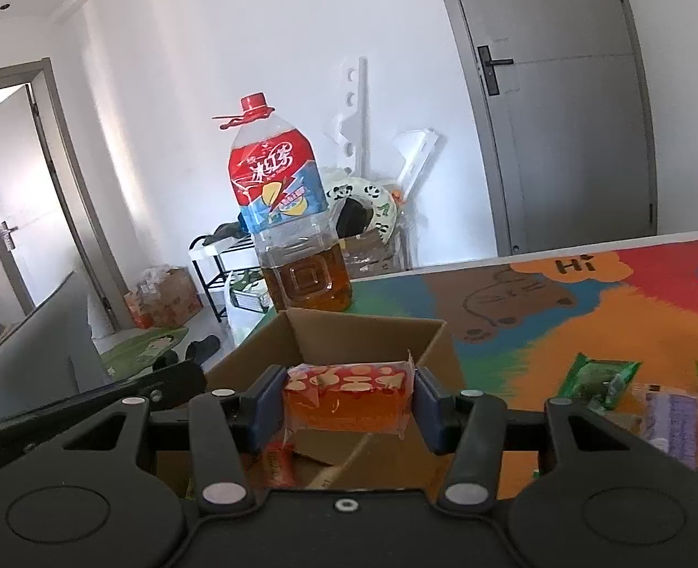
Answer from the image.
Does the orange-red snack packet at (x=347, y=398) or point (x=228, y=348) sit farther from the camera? Point (x=228, y=348) is the more distant one.
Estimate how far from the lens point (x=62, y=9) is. I'd say 1.77 meters.
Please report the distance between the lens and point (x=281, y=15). Approximately 1.66 meters.
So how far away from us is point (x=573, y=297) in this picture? I'd say 0.41 meters.
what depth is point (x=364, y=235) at 1.74 meters, roughly.
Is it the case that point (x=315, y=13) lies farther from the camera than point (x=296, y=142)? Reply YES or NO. YES
